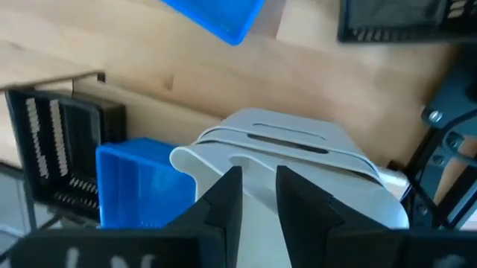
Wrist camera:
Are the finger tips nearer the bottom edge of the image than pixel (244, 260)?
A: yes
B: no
B
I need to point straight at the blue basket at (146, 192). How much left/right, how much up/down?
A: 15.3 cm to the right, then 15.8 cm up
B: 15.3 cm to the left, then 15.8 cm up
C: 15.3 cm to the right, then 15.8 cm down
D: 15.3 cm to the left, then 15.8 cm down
D
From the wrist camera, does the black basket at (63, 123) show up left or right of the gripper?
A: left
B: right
A
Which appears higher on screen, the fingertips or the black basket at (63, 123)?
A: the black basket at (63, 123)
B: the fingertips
A
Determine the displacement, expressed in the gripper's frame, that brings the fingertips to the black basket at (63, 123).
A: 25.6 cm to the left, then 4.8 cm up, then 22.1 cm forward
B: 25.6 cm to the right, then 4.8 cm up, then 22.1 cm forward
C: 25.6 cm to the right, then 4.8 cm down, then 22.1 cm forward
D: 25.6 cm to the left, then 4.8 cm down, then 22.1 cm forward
D
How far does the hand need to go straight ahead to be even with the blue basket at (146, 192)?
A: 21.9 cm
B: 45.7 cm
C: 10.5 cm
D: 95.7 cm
A
